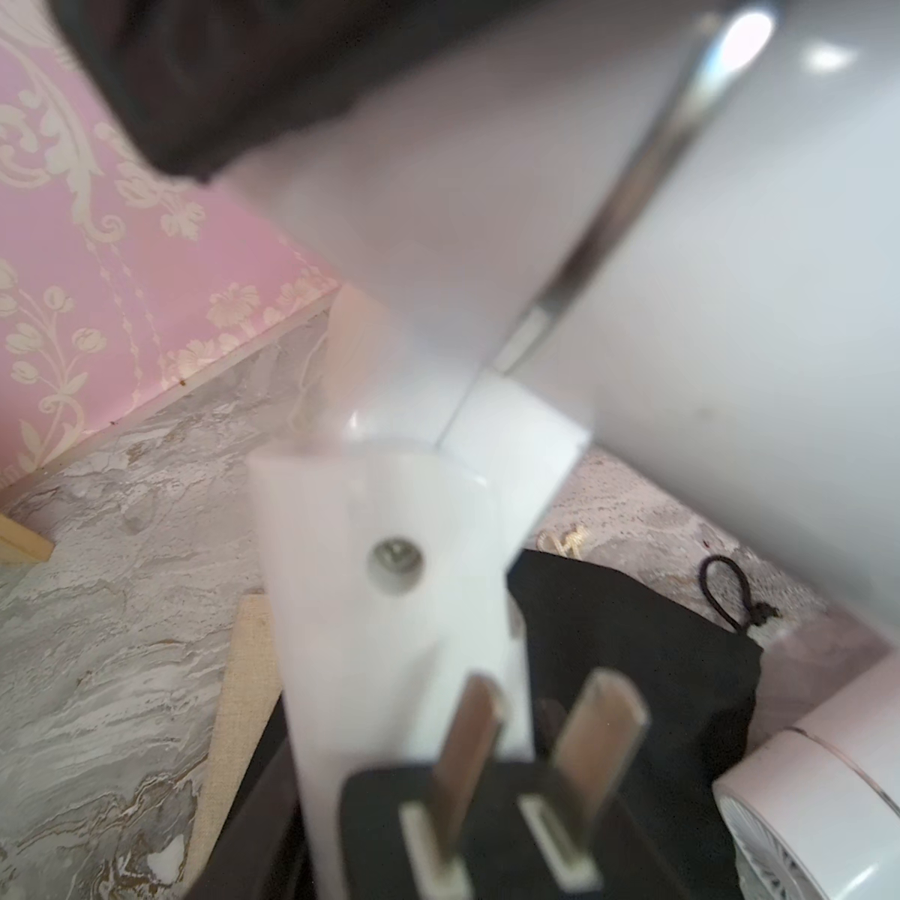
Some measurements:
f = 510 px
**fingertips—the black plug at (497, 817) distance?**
The black plug at (497, 817) is 3.9 cm away.

